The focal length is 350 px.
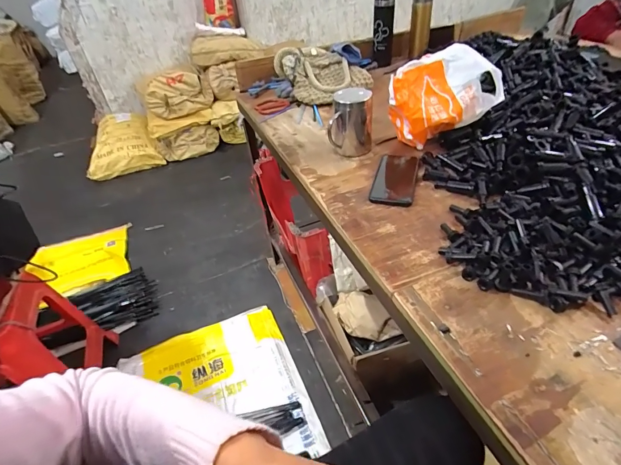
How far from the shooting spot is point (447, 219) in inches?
22.06

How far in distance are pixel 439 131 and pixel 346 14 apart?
6.687 ft

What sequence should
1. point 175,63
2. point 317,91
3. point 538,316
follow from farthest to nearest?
1. point 175,63
2. point 317,91
3. point 538,316

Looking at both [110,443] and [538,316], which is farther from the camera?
[538,316]

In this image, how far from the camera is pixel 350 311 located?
3.202 feet

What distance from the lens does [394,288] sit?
18.37 inches

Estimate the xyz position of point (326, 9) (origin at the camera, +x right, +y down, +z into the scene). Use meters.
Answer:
(0.107, -1.471, 2.296)

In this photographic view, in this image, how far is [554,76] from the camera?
2.536ft

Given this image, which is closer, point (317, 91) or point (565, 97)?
point (565, 97)

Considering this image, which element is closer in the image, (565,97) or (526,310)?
(526,310)

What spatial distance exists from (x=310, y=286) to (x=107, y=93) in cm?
196.3

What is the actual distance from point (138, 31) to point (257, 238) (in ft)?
5.071

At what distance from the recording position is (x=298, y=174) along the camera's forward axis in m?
0.715

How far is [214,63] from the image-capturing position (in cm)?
201.8

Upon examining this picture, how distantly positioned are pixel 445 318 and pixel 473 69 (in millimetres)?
475

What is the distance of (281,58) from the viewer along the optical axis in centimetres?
96.0

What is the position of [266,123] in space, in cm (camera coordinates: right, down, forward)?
(-11.1, -27.5, 88.2)

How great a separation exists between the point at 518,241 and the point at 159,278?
1397mm

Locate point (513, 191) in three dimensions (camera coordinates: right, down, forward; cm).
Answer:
(32.8, -6.6, 56.4)

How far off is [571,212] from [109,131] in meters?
2.562

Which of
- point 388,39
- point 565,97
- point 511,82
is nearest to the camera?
point 565,97

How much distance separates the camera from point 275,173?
1150mm

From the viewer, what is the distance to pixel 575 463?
30.3 centimetres
